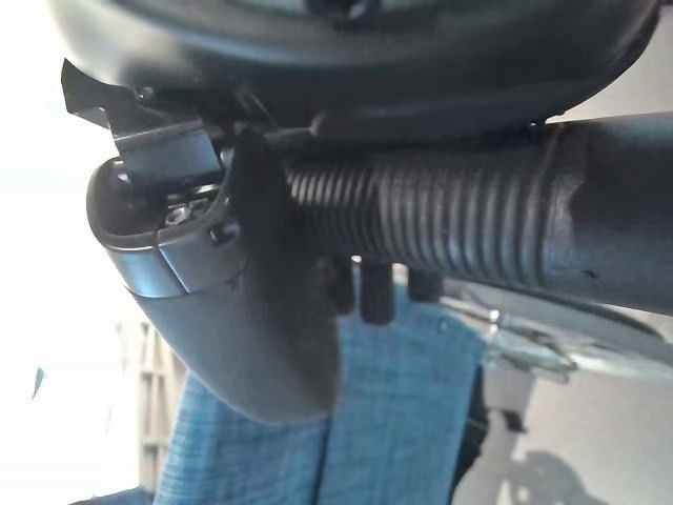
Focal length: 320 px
As far as I can tell, point (354,210) is 7 cm from the camera.
distance from point (354,210) to point (215,405) is roughly 11 cm
Of point (433,230) and point (215,405), the one with the larger depth is point (215,405).
Seen from the camera, point (436,177) lies at a depth of 6 cm.
As the crow flies, point (433,230) to point (153,246) is 5 cm.
The range from the camera to point (526,223) is 6 cm.
The distance between the lens and point (153,246) is 5 cm.
